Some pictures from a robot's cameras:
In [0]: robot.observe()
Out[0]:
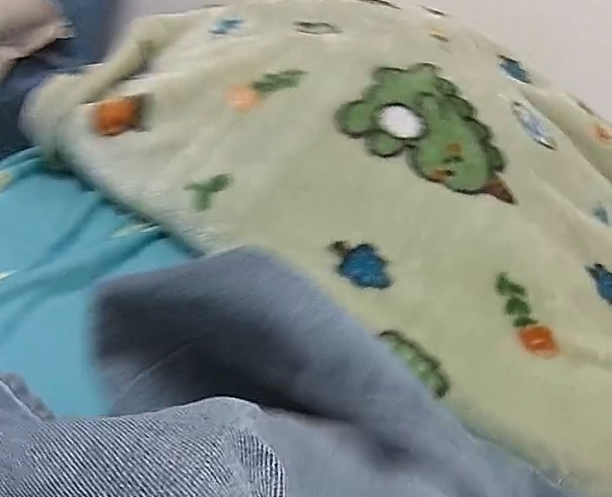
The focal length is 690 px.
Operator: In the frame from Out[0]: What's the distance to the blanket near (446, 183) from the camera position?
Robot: around 64.6 cm
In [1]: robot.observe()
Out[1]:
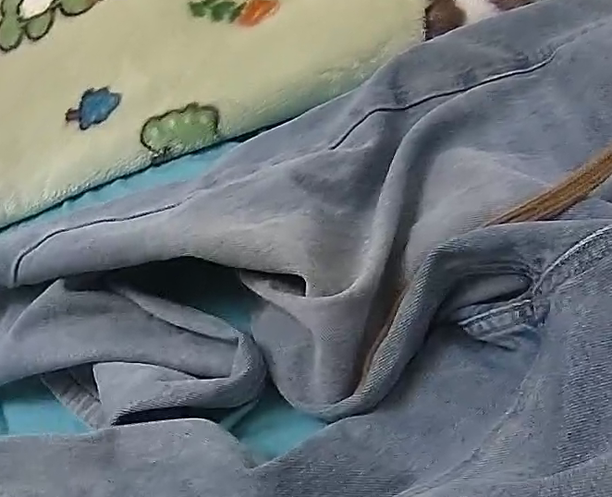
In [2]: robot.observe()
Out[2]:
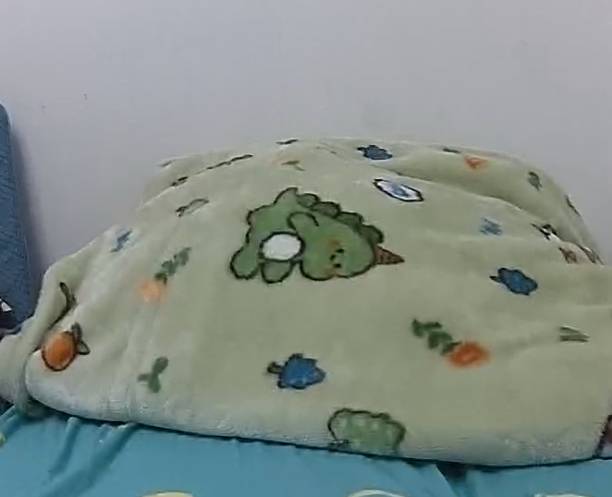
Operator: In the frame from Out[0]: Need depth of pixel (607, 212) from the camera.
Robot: around 79.3 cm
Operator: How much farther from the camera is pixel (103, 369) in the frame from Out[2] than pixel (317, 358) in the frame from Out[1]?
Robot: 43.5 cm
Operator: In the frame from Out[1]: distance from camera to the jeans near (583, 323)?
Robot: around 22.7 cm
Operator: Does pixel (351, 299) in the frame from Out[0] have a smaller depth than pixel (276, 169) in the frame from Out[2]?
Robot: yes
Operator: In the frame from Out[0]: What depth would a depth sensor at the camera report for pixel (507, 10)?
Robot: around 107.1 cm
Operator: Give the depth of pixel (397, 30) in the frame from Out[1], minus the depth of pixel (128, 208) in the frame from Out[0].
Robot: -13.8 cm
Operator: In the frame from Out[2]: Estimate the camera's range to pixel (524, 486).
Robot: around 52.2 cm
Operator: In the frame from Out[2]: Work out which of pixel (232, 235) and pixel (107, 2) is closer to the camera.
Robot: pixel (232, 235)
